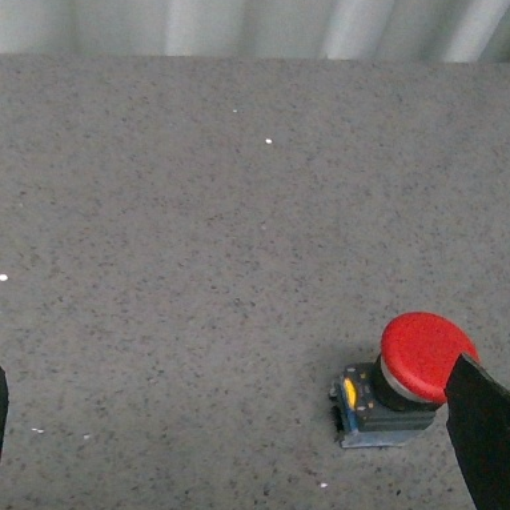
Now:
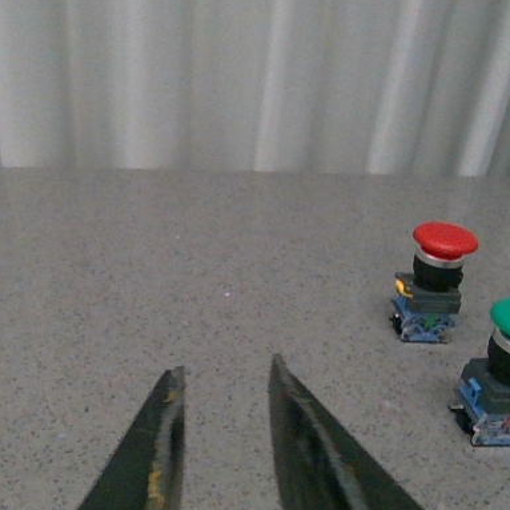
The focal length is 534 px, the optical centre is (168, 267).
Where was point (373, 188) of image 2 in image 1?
[329, 93]
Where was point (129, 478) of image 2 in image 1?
on the gripper
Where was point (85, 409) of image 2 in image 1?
out of view
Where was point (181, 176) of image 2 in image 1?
[59, 69]
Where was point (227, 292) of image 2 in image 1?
[103, 348]
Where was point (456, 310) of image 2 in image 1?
[421, 428]
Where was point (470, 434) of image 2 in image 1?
out of view
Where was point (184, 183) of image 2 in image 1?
[61, 86]
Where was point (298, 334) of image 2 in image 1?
[199, 444]
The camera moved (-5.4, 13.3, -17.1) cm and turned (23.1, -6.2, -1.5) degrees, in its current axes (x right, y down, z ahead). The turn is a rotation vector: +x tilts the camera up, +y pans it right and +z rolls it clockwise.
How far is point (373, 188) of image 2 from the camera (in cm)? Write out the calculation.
Match in image 1: (329, 93)
Lens distortion: small
Without the rotation = (329, 93) rotated by (-23.1, 6.2, 1.5) degrees = (388, 317)
Shift in y = 317 - 188 = 129 px
Pixels from centre = 317 - 267 = 50 px
Depth = (focal length * move down - pixels from centre * move ahead) / shift = (534 * 13.3 - 50 * (-17.1)) / 129 = (7102.2 - (-855)) / 129 = 7957.2 / 129 = 61.7 cm
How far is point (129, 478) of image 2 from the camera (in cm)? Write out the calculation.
Match in image 1: it moves with the camera, so can't triangulate
Estimated depth ≈ 6.9 cm
